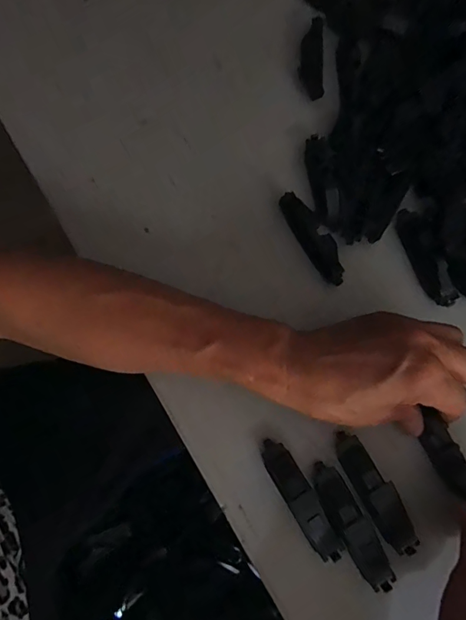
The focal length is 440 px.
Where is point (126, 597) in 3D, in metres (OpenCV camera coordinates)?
(-0.128, 0.346, 0.524)

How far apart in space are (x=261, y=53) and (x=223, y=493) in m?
0.354

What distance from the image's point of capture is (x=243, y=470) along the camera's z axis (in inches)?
11.78

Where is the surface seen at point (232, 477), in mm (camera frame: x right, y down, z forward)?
(0, 115, 298)

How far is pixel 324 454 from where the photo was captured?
29.9 cm

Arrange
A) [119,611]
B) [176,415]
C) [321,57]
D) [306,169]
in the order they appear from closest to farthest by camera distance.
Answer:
[176,415]
[306,169]
[321,57]
[119,611]

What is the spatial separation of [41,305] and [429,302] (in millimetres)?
269

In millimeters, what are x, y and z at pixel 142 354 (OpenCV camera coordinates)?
(-58, 29, 282)

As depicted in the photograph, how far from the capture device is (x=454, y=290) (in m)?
0.323

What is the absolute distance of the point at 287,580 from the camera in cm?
28.4

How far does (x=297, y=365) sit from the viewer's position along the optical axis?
261mm

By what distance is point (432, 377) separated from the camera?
9.37 inches

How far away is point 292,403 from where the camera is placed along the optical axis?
26.3cm

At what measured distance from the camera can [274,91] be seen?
36.9cm

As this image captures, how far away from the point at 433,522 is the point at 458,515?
16 mm

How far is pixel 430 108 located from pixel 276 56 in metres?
0.137

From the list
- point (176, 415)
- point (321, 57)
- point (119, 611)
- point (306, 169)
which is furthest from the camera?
point (119, 611)

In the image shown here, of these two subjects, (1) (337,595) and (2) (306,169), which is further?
(2) (306,169)

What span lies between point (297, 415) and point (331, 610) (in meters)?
0.127

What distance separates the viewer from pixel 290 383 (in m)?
0.261

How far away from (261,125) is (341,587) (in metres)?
0.345

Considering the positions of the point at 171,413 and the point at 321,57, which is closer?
the point at 171,413

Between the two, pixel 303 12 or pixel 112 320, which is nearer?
pixel 112 320
